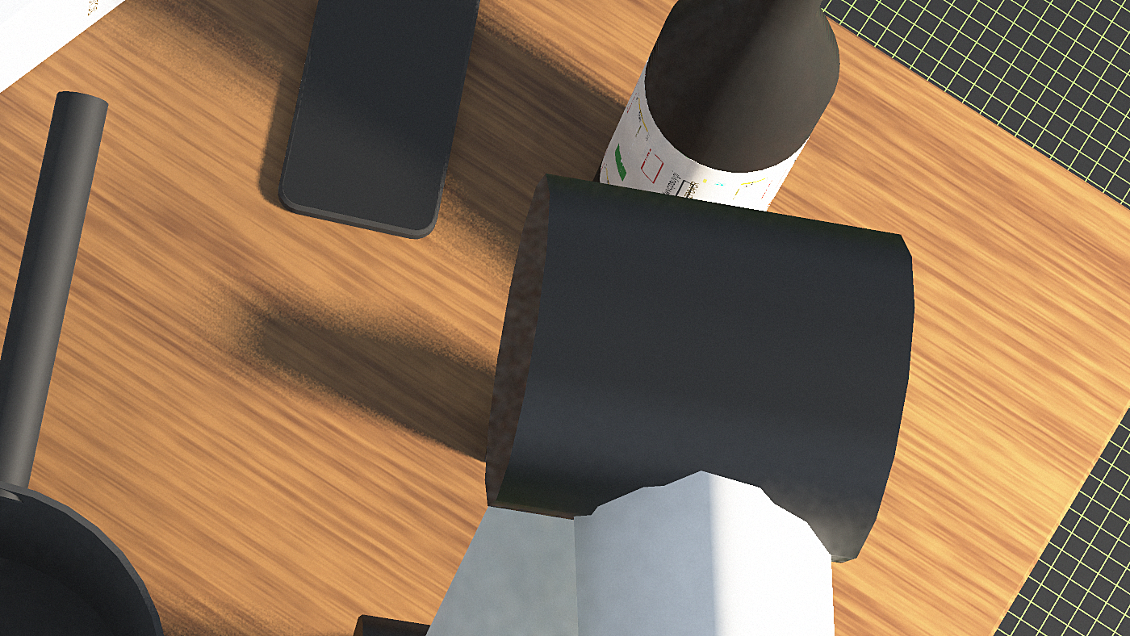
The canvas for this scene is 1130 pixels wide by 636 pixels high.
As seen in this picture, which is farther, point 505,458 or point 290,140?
point 290,140

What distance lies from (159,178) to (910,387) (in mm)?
355

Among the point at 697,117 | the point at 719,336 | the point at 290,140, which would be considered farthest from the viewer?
the point at 290,140

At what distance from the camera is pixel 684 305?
101.6 centimetres

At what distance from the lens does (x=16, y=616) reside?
5.192ft

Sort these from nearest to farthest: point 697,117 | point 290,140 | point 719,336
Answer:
point 719,336
point 697,117
point 290,140

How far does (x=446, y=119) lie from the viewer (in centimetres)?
168.9

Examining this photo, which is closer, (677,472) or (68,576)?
(677,472)

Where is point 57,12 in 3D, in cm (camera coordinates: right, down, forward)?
(-22.5, -13.6, 163.6)

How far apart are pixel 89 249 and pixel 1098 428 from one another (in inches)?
18.45

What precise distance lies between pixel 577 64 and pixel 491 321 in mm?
135

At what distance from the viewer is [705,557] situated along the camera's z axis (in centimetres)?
102.1

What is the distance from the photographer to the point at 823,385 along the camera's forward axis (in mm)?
1017

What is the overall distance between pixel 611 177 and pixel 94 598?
0.959 feet

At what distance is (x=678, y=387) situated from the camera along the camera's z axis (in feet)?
3.325

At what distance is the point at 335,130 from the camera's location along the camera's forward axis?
5.506 ft

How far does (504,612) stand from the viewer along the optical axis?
3.984 feet

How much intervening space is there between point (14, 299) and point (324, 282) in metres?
0.180

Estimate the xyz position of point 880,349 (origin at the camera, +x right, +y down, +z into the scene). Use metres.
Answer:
(0.088, 0.009, 1.021)

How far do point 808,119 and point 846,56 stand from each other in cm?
23.1

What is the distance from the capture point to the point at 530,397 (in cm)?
101.0

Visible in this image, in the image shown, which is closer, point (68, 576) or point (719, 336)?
point (719, 336)

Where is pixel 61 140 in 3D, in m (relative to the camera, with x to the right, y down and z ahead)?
(-0.209, -0.074, 1.535)
